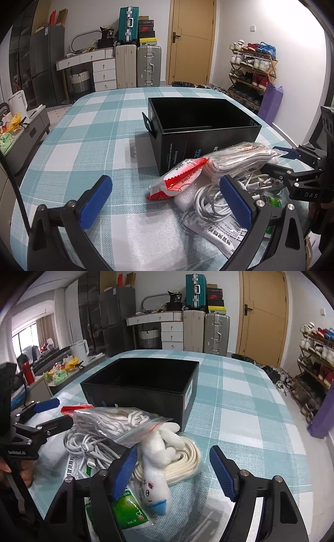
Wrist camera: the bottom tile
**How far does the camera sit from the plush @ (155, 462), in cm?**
10.5 centimetres

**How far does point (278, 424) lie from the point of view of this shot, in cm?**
18.9 centimetres

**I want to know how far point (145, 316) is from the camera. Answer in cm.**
149.8 centimetres

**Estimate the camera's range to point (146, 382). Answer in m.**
0.266 metres

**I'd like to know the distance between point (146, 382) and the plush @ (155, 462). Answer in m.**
0.201 metres

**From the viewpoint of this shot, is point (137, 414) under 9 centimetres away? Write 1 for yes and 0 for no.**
0

